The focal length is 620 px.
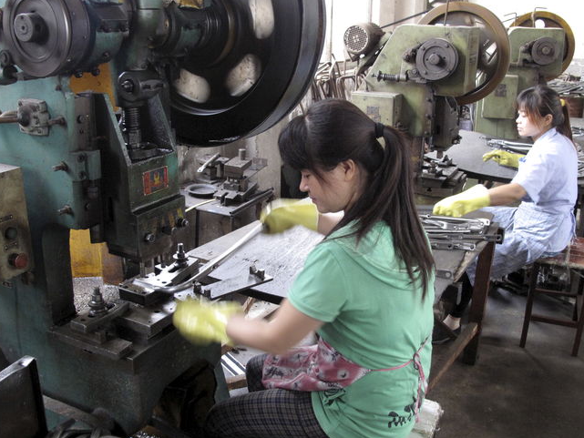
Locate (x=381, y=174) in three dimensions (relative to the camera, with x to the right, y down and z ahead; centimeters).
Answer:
(18, -9, 125)

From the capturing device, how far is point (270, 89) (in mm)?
1531

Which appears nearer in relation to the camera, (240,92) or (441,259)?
(240,92)

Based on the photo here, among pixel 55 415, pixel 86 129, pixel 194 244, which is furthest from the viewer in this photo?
pixel 194 244

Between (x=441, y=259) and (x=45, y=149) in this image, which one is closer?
(x=45, y=149)

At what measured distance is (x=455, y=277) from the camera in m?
1.96

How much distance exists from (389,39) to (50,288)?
1978mm

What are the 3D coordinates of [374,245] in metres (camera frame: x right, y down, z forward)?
(0.16, 0.05, 1.20)

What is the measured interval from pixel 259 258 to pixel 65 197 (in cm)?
76

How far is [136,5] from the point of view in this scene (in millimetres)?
1203

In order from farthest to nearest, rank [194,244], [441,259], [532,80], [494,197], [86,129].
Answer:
[532,80]
[194,244]
[494,197]
[441,259]
[86,129]

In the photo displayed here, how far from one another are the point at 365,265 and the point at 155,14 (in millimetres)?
632

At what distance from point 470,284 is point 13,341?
82.7 inches

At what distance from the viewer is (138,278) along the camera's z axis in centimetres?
149

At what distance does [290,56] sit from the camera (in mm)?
1490

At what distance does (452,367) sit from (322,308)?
184 cm

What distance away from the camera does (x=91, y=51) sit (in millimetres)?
1145

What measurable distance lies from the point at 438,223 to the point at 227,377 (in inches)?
37.9

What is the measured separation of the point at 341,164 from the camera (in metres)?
1.23

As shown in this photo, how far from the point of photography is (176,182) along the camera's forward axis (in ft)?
4.49

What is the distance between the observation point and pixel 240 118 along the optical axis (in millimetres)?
1598

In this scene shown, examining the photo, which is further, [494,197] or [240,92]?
[494,197]

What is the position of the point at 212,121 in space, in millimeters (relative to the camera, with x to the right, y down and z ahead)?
(-206, -253, 1630)
